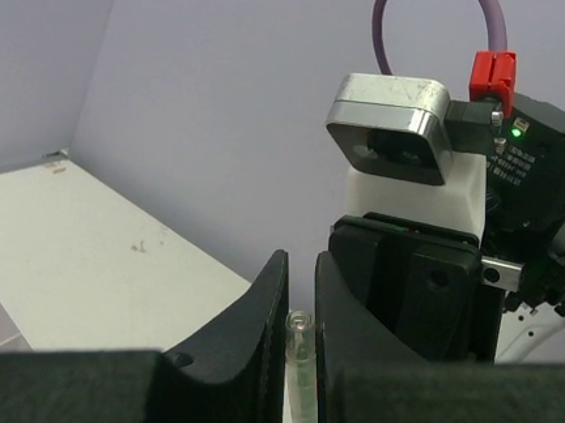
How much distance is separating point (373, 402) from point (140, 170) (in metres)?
1.001

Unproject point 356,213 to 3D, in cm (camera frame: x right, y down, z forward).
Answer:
(3.1, 0.1, 21.4)

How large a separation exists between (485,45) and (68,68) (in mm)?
700

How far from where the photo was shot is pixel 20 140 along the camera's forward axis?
92.7cm

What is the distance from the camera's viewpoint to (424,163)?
17.7 cm

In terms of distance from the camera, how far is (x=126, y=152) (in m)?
0.995

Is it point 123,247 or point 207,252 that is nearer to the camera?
point 123,247

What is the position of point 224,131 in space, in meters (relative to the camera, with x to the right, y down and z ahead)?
(-0.099, -0.140, 0.895)

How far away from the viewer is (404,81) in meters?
0.170

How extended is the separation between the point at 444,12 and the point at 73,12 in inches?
23.34

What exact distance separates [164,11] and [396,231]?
2.671ft

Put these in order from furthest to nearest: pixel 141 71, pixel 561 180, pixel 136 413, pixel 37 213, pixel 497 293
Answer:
pixel 141 71 → pixel 37 213 → pixel 561 180 → pixel 497 293 → pixel 136 413

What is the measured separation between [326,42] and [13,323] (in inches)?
22.00

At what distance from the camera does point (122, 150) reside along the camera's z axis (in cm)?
99.8

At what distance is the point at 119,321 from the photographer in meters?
0.704

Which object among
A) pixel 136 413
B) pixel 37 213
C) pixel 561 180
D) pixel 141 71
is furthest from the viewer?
pixel 141 71

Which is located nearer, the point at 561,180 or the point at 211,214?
the point at 561,180

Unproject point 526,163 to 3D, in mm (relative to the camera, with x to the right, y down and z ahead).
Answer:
(113, -22, 227)

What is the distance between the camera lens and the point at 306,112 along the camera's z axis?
821 millimetres

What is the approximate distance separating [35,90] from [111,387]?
0.971 m

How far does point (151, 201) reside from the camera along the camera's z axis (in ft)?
3.275

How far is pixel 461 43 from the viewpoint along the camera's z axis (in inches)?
27.14

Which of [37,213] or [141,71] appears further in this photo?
[141,71]
